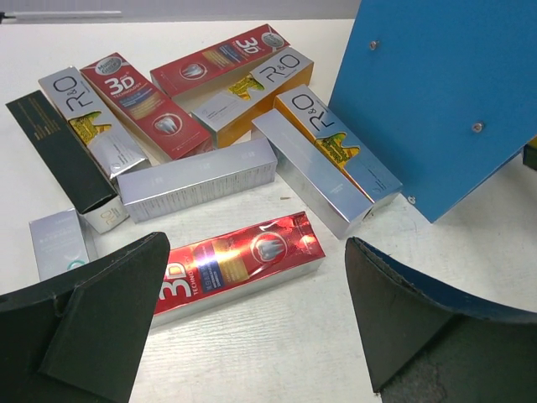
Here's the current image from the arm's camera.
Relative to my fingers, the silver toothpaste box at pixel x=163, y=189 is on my left.
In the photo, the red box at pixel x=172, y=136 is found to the left of the gripper.
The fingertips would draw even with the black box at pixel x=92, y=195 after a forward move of 128 mm.
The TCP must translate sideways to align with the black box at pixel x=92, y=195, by 169 mm to the left.
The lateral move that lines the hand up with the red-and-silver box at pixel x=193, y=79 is 94 mm to the left.
